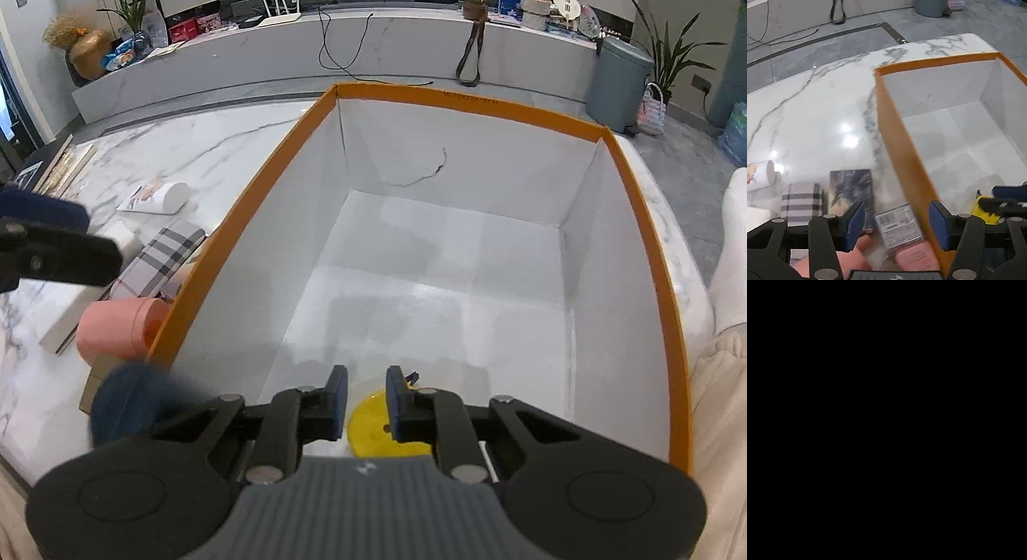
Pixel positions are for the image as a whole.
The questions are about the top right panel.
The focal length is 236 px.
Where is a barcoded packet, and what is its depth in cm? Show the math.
Pixel: (898, 225)
Opposite edges: (881, 235), (916, 220)
Size in pixels = sqrt((916 - 881)^2 + (235 - 220)^2) = 38 px
Actual size: about 4.2 cm
Depth = focal length * actual size / size in pixels = 236 * 4.2 / 38 = 26.1 cm
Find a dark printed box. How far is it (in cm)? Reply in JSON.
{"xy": [849, 189], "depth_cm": 29.6}
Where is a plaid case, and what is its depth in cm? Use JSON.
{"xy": [802, 203], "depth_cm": 28.4}
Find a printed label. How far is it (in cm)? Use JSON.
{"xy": [747, 181], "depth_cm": 29.4}
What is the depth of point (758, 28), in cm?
117.9
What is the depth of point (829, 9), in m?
1.33
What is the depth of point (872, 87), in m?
0.44
